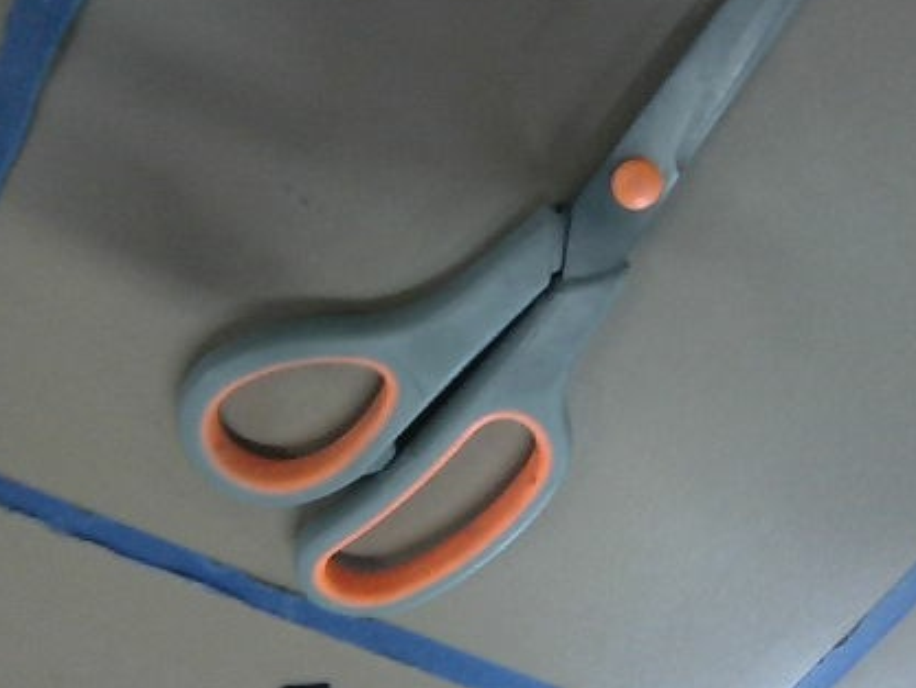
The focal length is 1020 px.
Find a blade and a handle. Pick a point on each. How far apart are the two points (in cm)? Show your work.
Blade: pixel (732, 45), depth ≈ 19.2 cm
Handle: pixel (517, 385), depth ≈ 21.6 cm
Difference across the image ≈ 7.8 cm
Depth difference = 21.6 - 19.2 = 2.4 cm
Straight-line distance = sqrt(difference across the image^2 + depth difference^2) = sqrt(7.8^2 + 2.4^2) = 8.2 cm
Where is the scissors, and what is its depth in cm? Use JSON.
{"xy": [473, 357], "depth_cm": 21.2}
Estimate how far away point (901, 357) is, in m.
0.232
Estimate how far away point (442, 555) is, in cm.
24.0
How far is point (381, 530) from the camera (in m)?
0.239
